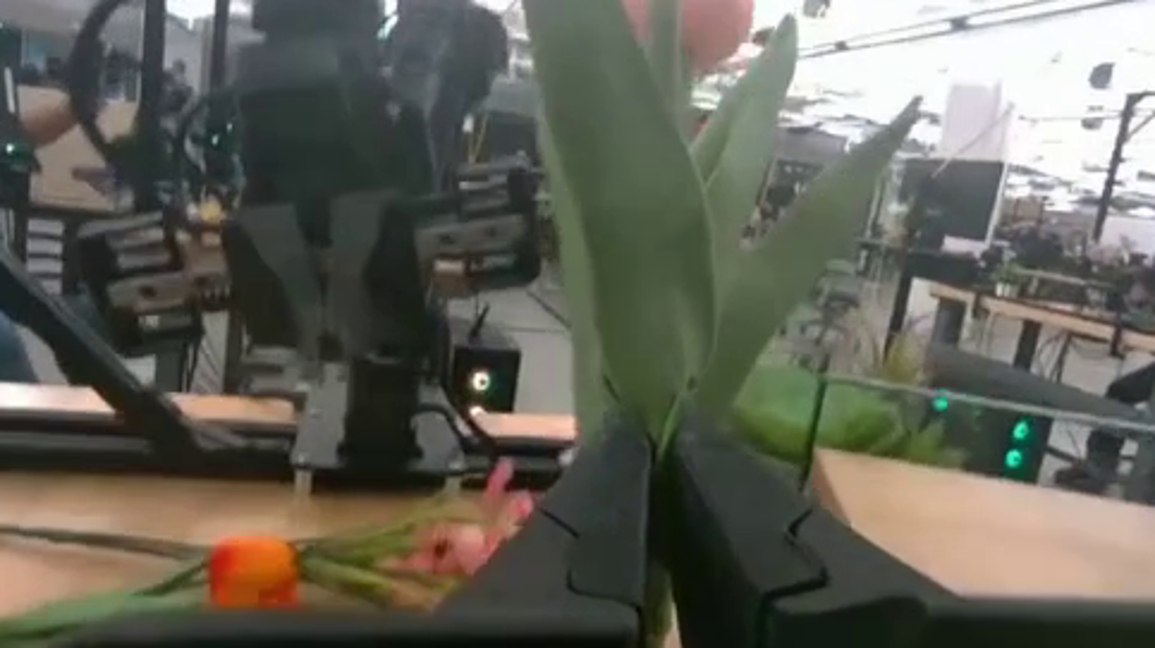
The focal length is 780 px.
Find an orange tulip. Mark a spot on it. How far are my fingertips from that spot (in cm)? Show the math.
Where the fingertips would meet: pixel (656, 453), depth ≈ 10.9 cm
Orange tulip: pixel (252, 567), depth ≈ 39.3 cm
Forward = object depth − fingertip depth = 39.3 − 10.9 = 28.4 cm
Right of the fingertips ≈ -17.8 cm
Down from the fingertips ≈ 10.7 cm
Distance = √(forward² + right² + down²) = √(28.4² + (-17.8)² + 10.7²) = 35.2 cm
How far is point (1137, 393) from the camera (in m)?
2.863
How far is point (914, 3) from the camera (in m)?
4.188
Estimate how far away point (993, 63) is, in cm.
395.0
